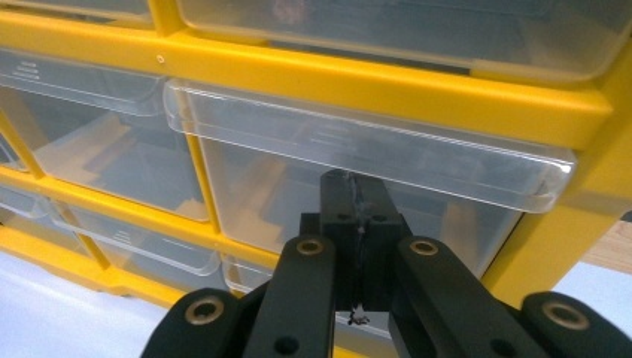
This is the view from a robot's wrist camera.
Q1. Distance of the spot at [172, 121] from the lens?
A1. 11.1 centimeters

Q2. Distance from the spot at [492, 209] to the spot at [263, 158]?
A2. 7.9 centimeters

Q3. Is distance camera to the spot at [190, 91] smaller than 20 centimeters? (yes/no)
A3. Yes

